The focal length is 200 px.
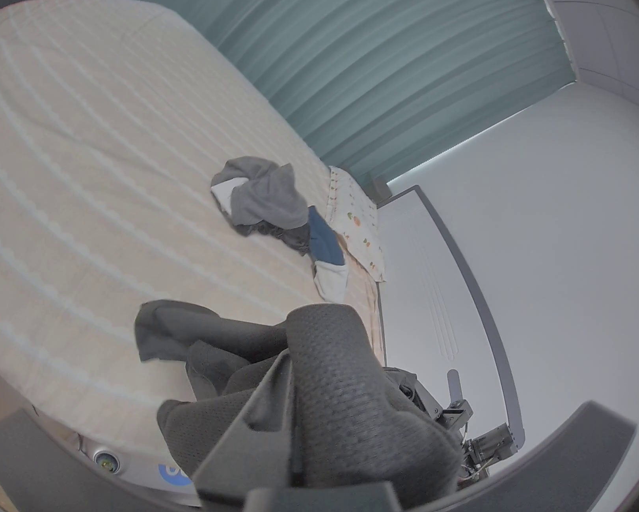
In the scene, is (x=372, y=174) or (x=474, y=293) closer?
(x=474, y=293)

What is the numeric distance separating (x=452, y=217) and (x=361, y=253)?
555mm

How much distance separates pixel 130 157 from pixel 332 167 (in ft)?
3.932

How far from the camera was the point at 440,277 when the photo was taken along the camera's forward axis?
32.44 inches

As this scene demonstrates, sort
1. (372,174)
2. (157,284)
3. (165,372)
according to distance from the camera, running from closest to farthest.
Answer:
(165,372) → (157,284) → (372,174)

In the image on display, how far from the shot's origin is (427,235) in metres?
1.008

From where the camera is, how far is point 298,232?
1.836 ft

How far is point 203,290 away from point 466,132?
1973 millimetres

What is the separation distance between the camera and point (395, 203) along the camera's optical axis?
1347 millimetres

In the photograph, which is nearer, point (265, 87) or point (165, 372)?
point (165, 372)

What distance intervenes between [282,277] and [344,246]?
469mm

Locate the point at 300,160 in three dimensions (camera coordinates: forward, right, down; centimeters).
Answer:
(97.4, -9.0, -48.7)

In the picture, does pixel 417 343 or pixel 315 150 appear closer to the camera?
pixel 417 343

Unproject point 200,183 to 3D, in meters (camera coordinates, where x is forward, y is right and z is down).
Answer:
(0.403, -0.271, -0.163)

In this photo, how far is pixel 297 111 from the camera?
1291 mm

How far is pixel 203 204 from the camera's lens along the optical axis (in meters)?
0.394

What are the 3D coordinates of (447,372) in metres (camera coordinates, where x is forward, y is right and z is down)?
(0.579, 0.436, 0.394)

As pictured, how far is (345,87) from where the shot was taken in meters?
1.157

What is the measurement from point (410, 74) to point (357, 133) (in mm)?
589

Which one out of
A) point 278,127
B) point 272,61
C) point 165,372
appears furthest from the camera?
point 272,61

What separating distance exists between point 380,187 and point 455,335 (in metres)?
1.248

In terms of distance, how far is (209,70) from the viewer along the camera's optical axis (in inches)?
24.02

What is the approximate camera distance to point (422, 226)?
1.065 m
